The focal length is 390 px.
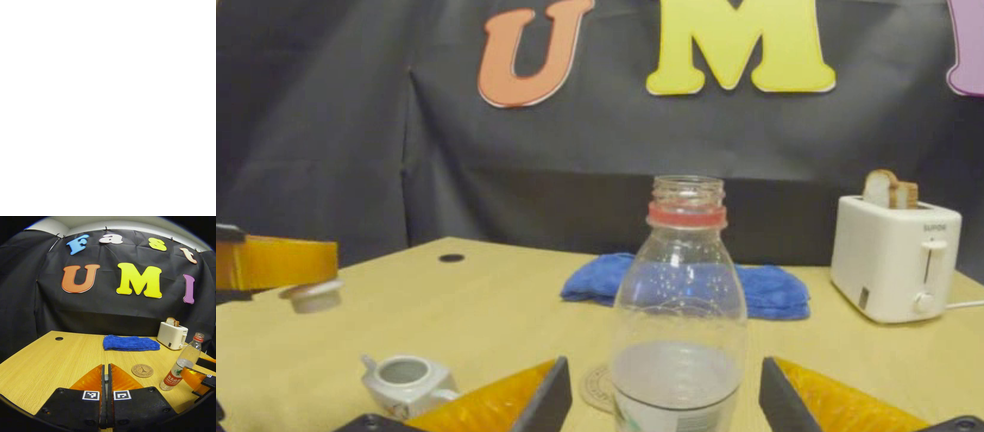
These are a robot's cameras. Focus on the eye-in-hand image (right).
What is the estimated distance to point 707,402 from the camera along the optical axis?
139mm

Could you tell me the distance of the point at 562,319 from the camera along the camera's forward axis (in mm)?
479

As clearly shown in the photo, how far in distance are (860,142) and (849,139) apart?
20mm

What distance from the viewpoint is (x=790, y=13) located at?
21.78 inches

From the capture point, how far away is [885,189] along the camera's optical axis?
1.409 feet

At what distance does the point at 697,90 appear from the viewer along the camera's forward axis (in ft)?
2.223

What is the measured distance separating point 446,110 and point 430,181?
257 millimetres

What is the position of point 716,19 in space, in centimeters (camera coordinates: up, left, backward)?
(44.0, -21.2, -63.7)

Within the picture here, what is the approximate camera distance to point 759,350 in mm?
372

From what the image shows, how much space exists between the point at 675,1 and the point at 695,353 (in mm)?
792

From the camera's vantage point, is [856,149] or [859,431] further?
[856,149]

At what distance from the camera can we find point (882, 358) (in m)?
0.300

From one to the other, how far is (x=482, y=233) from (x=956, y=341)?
1.067m

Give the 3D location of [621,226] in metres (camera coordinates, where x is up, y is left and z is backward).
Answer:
(-0.026, -0.043, -0.806)

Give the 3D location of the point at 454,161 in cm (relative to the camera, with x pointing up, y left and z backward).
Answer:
(16.9, 43.3, -105.9)

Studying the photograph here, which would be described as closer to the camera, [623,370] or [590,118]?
[623,370]

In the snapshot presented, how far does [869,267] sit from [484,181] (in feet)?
2.951

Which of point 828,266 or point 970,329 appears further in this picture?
point 828,266

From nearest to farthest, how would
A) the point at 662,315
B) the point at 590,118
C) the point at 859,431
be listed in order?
the point at 859,431, the point at 662,315, the point at 590,118

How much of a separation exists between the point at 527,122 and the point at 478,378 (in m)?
0.721

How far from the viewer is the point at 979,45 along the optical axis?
1.073 feet

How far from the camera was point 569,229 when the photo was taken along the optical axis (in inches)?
34.52

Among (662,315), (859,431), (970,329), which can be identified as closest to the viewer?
(859,431)
